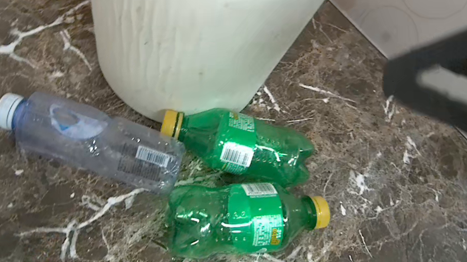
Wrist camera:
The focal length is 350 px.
Prompt: From the camera's view, to reach the white cap near (12, 100), which way must the green bottle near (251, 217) travel horizontally? Format: JSON
Response: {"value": "left"}

Prompt: Tell me if the white cap near (12, 100) is up or down from the green bottle in this photo. Format: JSON
Response: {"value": "up"}

